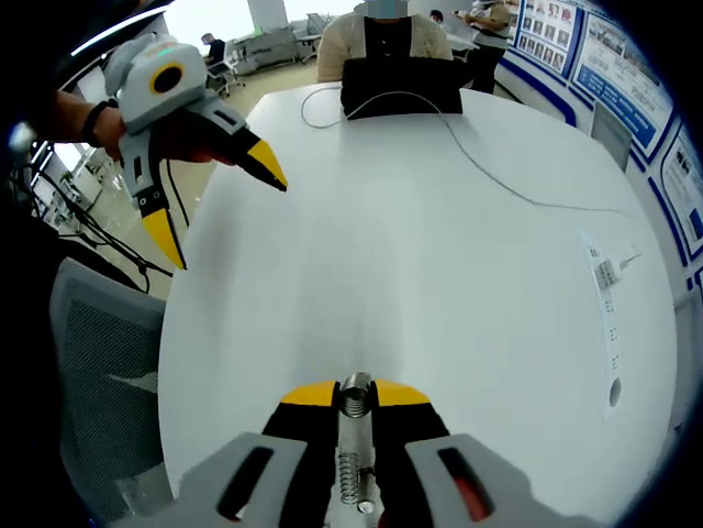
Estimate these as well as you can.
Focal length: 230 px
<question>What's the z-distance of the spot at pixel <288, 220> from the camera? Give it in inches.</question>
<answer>The depth is 9.7 inches.</answer>
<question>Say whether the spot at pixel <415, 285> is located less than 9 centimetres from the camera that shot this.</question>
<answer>No.</answer>
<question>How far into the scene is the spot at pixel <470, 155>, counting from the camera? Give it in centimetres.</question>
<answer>28.1 centimetres from the camera.</answer>
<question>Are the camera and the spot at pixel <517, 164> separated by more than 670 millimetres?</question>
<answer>No.</answer>
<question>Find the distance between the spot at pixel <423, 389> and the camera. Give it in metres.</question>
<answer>The spot at pixel <423, 389> sits about 0.171 metres away.</answer>
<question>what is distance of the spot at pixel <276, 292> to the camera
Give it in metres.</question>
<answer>Maybe 0.213 metres.</answer>
